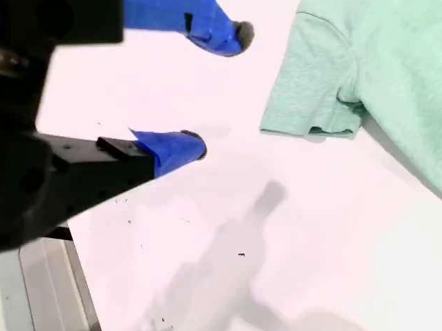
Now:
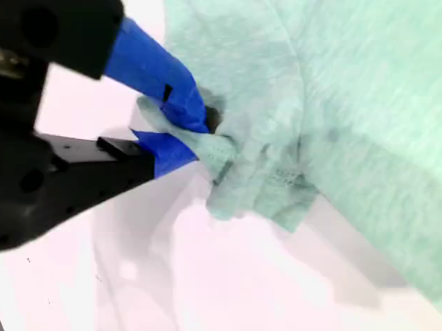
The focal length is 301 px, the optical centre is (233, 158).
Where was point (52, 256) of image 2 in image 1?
[130, 220]
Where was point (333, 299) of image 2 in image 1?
[313, 199]
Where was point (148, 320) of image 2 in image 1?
[199, 245]
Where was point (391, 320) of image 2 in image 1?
[340, 202]
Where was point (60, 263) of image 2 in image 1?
[137, 223]
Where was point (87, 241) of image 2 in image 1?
[162, 202]
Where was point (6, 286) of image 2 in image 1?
[82, 252]
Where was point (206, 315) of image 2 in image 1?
[240, 229]
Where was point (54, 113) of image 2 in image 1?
[156, 127]
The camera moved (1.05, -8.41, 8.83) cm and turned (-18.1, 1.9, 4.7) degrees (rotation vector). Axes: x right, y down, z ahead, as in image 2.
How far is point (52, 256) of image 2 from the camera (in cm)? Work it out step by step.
Match in image 1: (130, 220)
Lens distortion: too large to triangulate
Depth by eye ≈ 18.9 cm
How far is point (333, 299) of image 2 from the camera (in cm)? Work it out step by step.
Match in image 1: (313, 199)
Lens distortion: too large to triangulate
Depth by eye ≈ 9.7 cm
